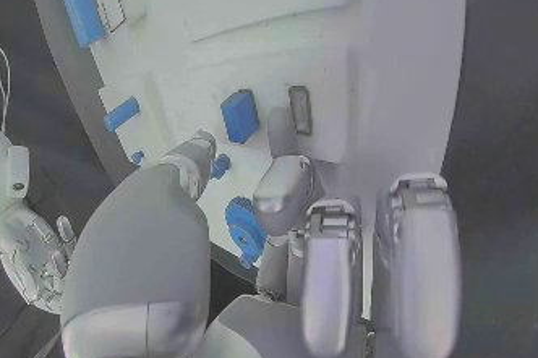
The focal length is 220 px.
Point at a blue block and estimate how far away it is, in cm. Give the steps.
Position in the image: (239, 110)
Edge pixels: (223, 120), (257, 113)
Size in pixels = √((257 − 223)² + (120 − 113)²) = 35 px
Physical size ≈ 2.1 cm
Depth = focal length × physical size ÷ size in pixels = 220 × 2.1 ÷ 35 = 13.2 cm
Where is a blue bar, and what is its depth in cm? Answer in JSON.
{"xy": [125, 110], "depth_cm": 20.4}
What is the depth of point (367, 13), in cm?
7.7
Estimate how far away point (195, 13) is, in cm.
12.1
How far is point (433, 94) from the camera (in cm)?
7.6
